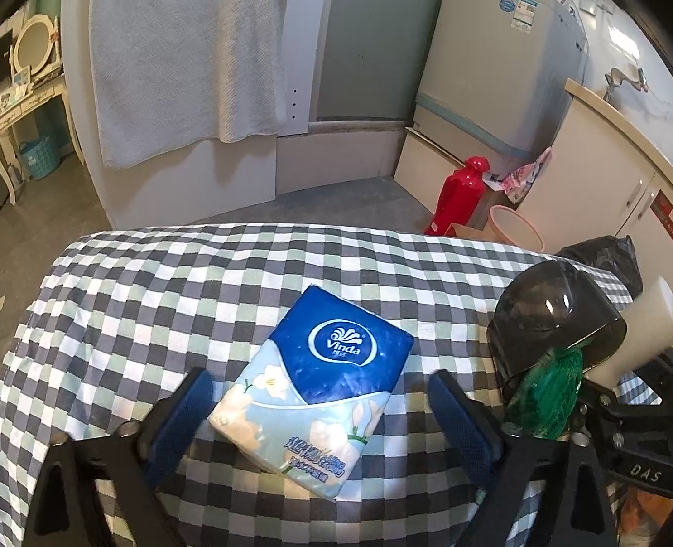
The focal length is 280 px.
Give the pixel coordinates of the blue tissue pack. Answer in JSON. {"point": [313, 407]}
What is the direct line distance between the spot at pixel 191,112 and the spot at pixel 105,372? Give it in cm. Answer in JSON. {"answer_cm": 75.4}
